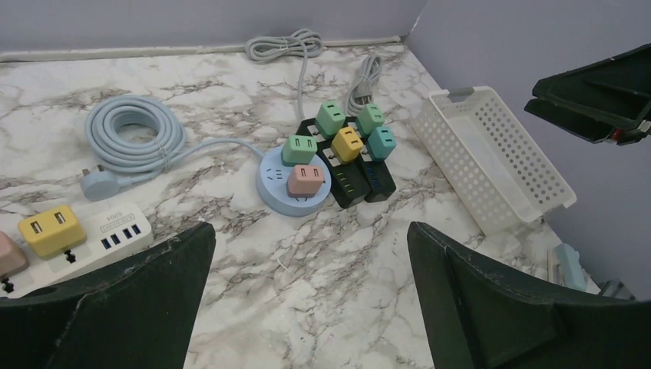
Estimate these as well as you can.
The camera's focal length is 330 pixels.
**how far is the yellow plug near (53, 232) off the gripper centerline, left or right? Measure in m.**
0.242 m left, approximately.

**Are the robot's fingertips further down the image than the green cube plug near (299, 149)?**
Yes.

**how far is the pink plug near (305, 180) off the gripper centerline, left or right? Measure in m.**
0.021 m left, approximately.

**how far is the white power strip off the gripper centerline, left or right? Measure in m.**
0.222 m left, approximately.

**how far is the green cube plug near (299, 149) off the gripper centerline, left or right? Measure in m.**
0.030 m left, approximately.

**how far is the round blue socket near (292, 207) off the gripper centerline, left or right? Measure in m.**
0.041 m left, approximately.

